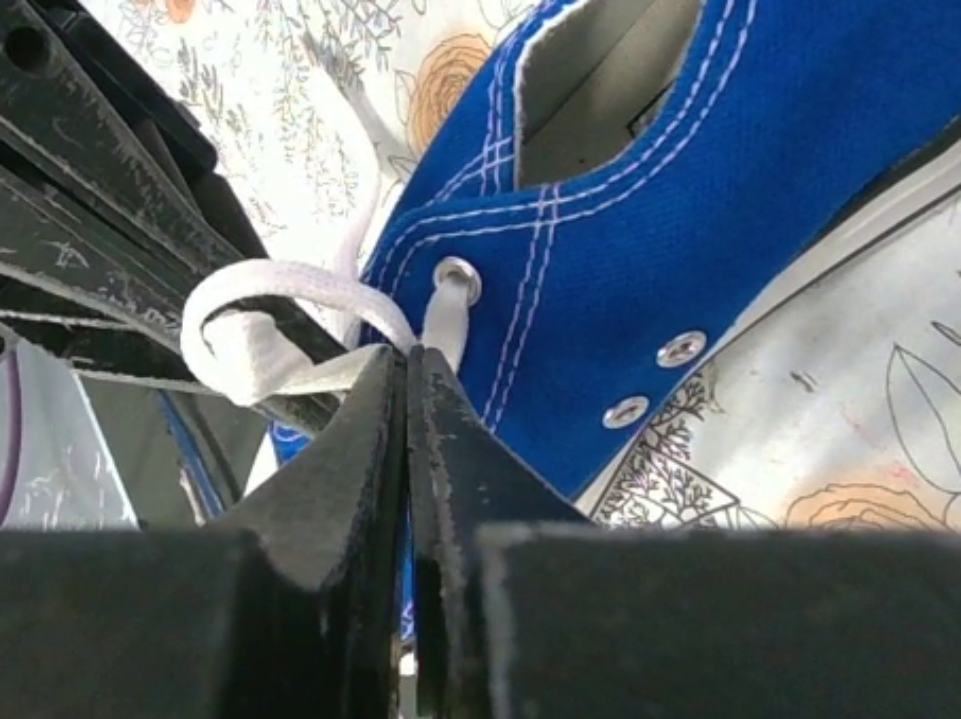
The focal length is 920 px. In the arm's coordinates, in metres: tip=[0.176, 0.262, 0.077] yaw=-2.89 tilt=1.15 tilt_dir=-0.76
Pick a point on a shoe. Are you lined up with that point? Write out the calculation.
Shoe: at (807, 39)
Spot straight below the gripper: (487, 357)
Error right in the picture ≈ 0.060 m
Error up in the picture ≈ 0.044 m
Picture right, in the arm's axes = (cos(yaw), sin(yaw)) = (cos(-2.89), sin(-2.89)) = (-0.969, -0.249)
Picture up, in the arm's axes = (-sin(yaw), cos(yaw)) = (0.249, -0.969)
Move = error right × picture right + error up × picture up = 0.060 × (-0.969, -0.249) + 0.044 × (0.249, -0.969) = (-0.047, -0.058) m
New position = tip + move = (0.176, 0.262) + (-0.047, -0.058) = (0.129, 0.204) m
Distance to move = √((-0.047)² + (-0.058)²) = 0.075 m
Lined up (within 0.02 m)? 0.075 ≥ 0.02, so no
